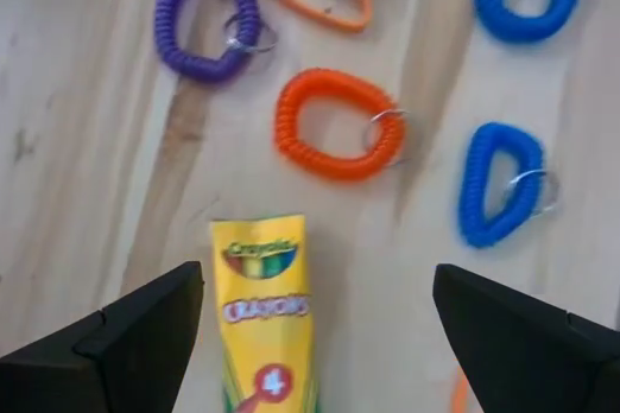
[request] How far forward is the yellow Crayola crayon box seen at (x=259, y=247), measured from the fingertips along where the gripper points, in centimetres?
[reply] Around 3.4 cm forward.
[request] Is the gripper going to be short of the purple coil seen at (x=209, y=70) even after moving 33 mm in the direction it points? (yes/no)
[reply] Yes.
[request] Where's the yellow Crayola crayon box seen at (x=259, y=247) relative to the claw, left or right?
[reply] Going by the photo, left.
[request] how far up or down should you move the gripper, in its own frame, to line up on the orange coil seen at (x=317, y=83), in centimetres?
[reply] The gripper should go 5.3 cm up.
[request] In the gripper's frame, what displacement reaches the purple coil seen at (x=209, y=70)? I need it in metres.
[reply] Shift 0.039 m left, 0.058 m up and 0.067 m forward.
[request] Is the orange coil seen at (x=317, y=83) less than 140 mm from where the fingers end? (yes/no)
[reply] Yes.
